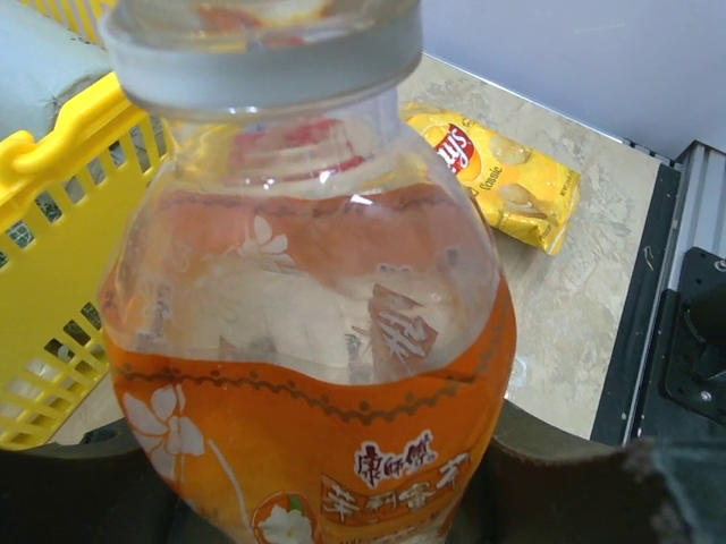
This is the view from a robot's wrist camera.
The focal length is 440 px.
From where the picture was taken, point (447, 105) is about 23 inches away.
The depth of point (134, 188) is 11 inches.
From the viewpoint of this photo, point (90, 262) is 11 inches away.
